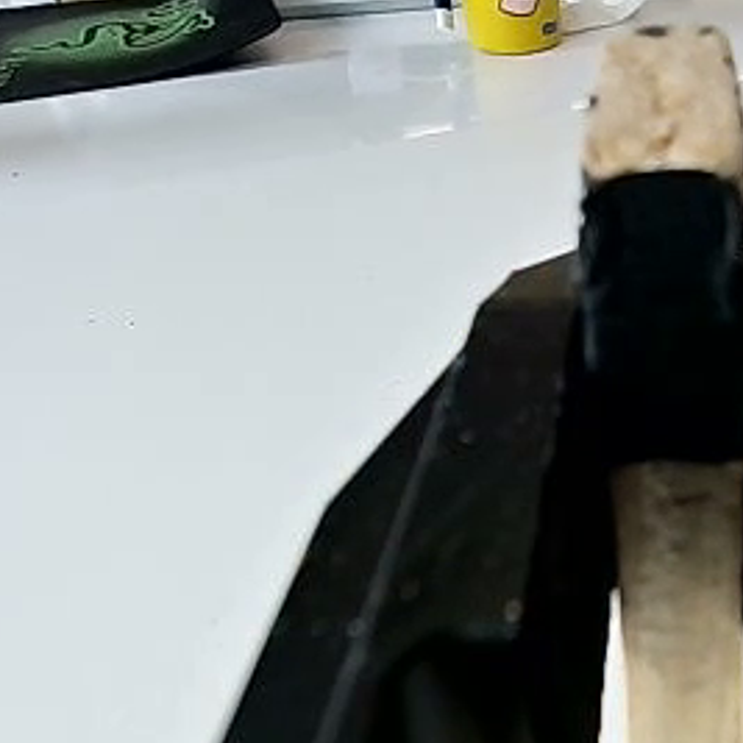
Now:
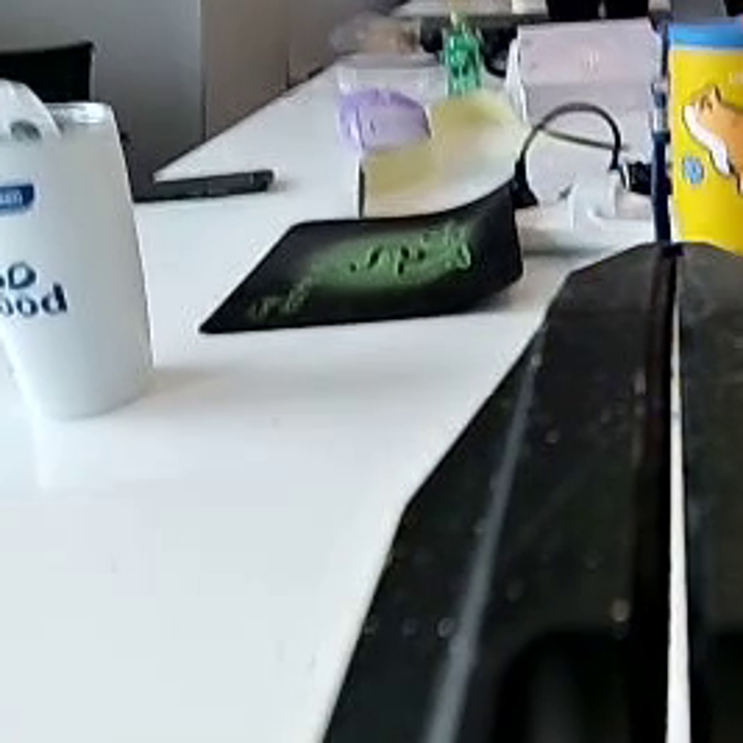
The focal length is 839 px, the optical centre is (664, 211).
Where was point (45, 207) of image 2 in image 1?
out of view
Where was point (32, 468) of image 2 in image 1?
out of view
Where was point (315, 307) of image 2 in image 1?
[27, 82]
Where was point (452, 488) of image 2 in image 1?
on the gripper
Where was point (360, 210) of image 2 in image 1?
out of view
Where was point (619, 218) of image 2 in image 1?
out of view
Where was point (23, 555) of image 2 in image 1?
out of view
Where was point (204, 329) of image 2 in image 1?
out of view
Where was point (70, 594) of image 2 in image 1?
out of view
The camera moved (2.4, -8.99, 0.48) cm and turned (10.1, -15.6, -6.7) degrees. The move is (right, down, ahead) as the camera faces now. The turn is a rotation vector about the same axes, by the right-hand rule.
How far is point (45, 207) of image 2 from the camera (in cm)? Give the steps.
Same point in image 1: out of view, so can't triangulate
Estimated depth ≈ 46.6 cm
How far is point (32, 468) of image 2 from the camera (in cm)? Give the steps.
Same point in image 1: out of view, so can't triangulate
Estimated depth ≈ 44.9 cm
